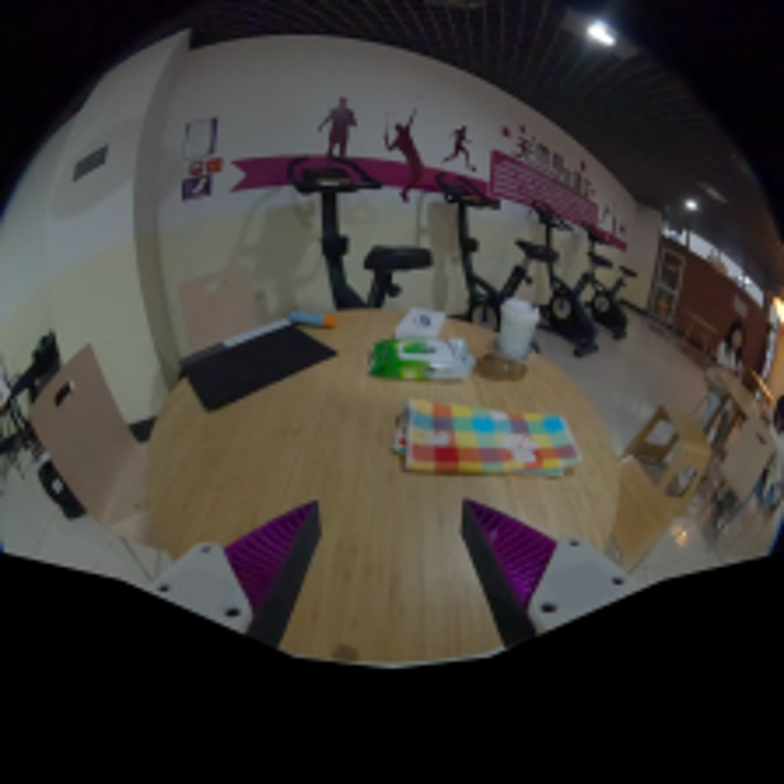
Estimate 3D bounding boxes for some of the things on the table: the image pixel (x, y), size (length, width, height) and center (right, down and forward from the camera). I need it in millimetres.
- colorful checkered cloth: [432, 439]; [294, 125, 23]; [155, 78, 461] mm

